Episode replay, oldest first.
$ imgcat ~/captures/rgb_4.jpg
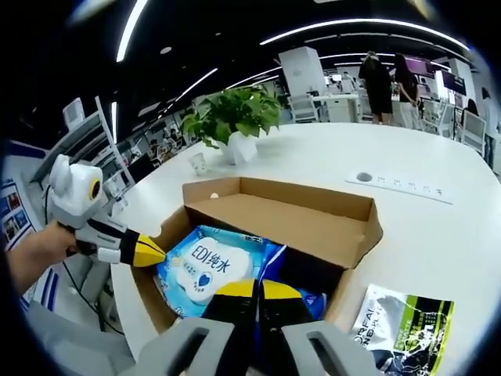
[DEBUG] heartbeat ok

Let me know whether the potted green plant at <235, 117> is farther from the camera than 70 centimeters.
No.
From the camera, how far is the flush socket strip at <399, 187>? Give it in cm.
27.1 centimeters.
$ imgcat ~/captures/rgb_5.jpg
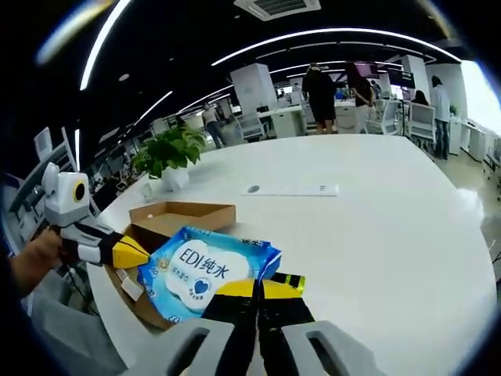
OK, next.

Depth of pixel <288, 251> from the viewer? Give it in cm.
29.6 centimeters.
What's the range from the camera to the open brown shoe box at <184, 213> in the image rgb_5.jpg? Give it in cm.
47.7 centimeters.
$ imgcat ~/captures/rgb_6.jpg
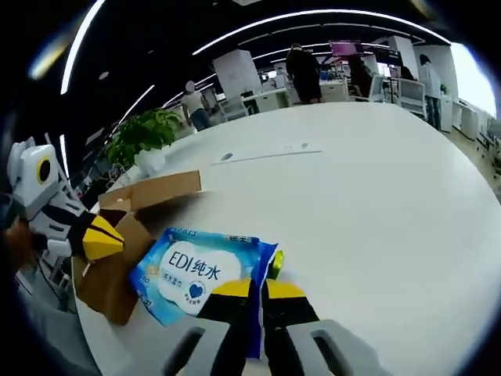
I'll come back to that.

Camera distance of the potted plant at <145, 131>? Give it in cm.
52.7 centimeters.
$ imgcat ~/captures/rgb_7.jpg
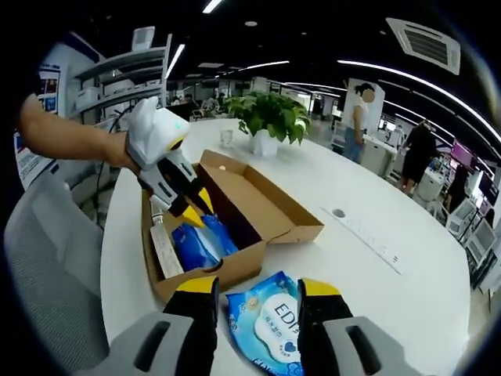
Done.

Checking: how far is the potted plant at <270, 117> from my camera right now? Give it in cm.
59.1 centimeters.
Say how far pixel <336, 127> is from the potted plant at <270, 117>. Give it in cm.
291.0 centimeters.
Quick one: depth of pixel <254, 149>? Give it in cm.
72.9 centimeters.
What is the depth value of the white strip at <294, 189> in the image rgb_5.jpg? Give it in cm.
46.1 centimeters.
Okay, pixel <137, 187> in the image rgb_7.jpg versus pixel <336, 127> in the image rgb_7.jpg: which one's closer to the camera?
Pixel <137, 187> in the image rgb_7.jpg.
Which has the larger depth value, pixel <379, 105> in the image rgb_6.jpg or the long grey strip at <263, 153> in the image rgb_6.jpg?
Pixel <379, 105> in the image rgb_6.jpg.
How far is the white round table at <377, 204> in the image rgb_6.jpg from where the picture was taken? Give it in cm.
17.3 centimeters.
